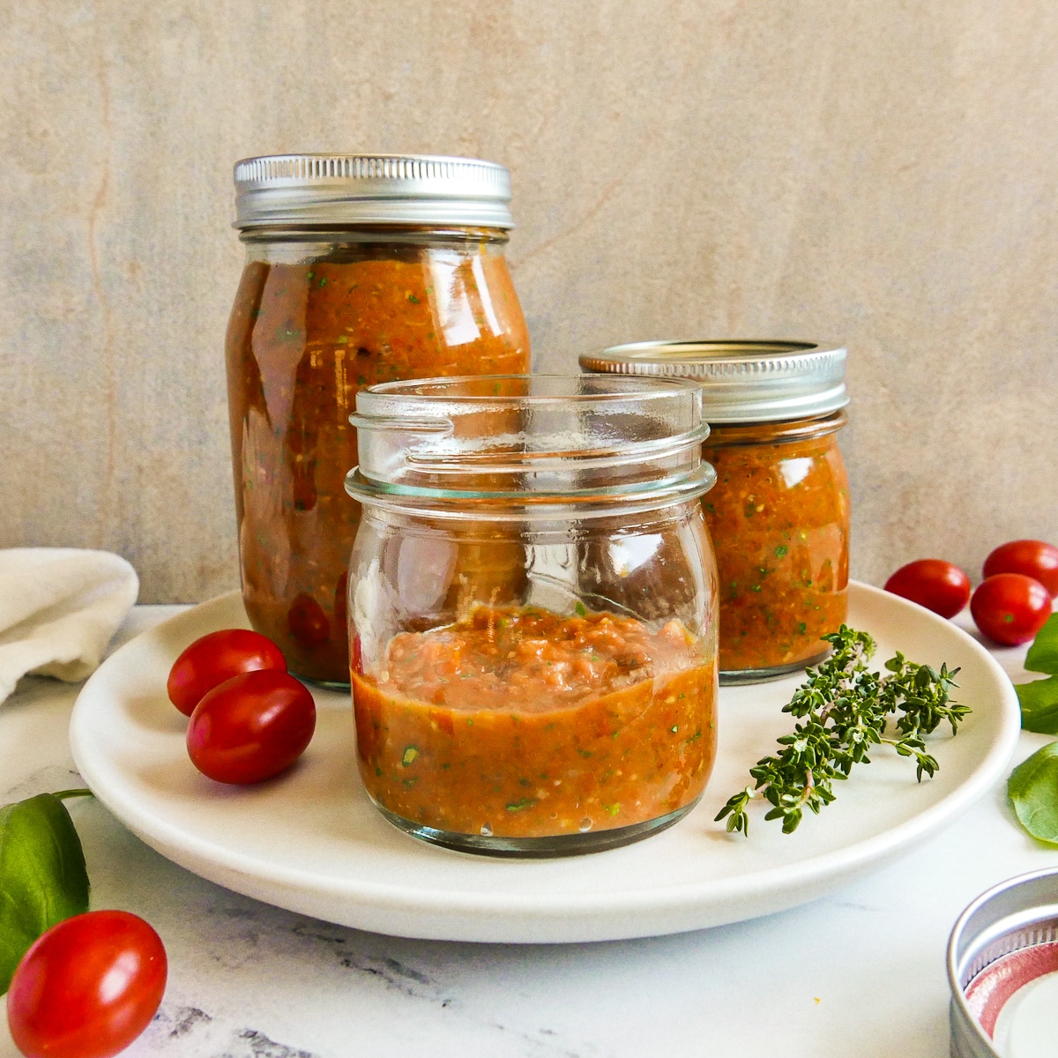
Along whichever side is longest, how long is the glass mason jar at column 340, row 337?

0.134 metres

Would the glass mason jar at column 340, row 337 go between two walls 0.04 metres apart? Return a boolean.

false

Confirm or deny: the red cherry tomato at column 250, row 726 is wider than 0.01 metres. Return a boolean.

true

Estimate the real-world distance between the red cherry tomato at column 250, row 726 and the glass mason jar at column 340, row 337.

0.107 metres

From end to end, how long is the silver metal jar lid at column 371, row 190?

0.072 metres

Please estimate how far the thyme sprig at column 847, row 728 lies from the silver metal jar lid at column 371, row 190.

0.184 metres

